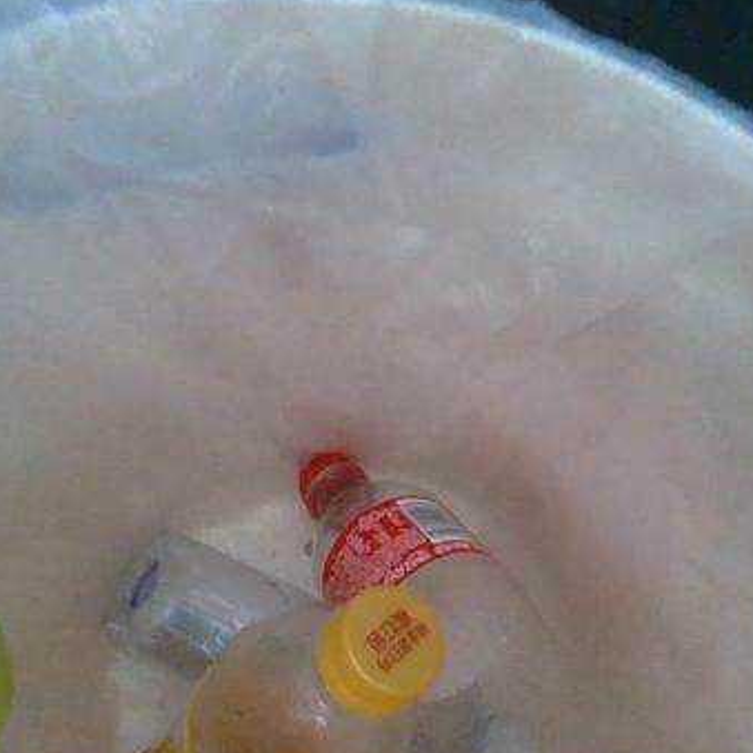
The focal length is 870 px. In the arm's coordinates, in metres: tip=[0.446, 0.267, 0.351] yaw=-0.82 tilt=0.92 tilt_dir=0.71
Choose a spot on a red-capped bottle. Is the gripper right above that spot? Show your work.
Red-capped bottle: at (407, 556)
Spot straight below the gripper: (403, 703)
Offset right in the image ≈ 0.003 m
Offset up in the image ≈ 0.052 m
Image right, in the arm's axes = (cos(yaw), sin(yaw)) = (cos(-0.82), sin(-0.82)) = (0.682, -0.731)
Image up, in the arm's axes = (-sin(yaw), cos(yaw)) = (0.731, 0.682)
Move = offset right × image right + offset up × image up = 0.003 × (0.682, -0.731) + 0.052 × (0.731, 0.682) = (0.040, 0.033) m
Target = tip + move = (0.446, 0.267) + (0.040, 0.033) = (0.486, 0.300) m
Length of the move = √(0.040² + 0.033²) = 0.052 m
Lined up (within 0.02 m)? 0.052 ≥ 0.02, so no
